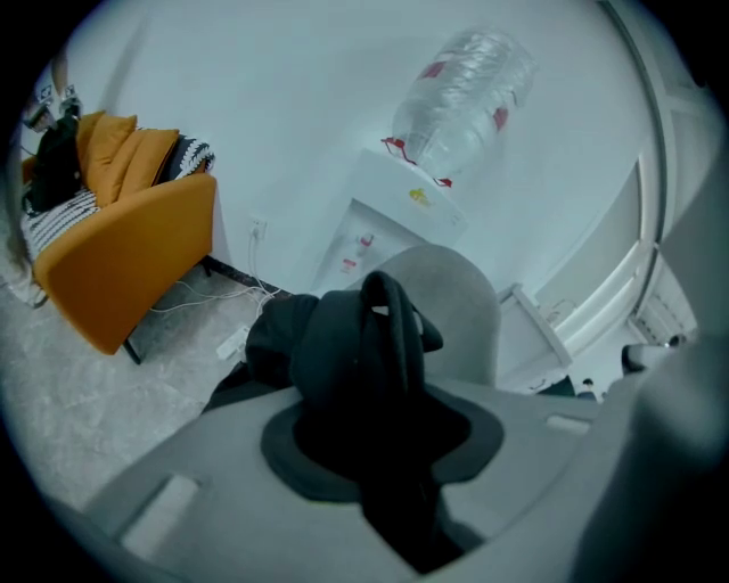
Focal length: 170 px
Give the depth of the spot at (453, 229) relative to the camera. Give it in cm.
About 36.5cm from the camera.
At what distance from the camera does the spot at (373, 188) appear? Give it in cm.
About 30.1cm from the camera.
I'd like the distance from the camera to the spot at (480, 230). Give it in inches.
Somewhere near 25.2in.
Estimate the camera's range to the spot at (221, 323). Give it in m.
The camera is 0.628m from the spot at (221, 323).
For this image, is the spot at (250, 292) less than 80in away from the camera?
yes
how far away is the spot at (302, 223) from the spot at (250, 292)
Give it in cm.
My estimate is 50.1cm.
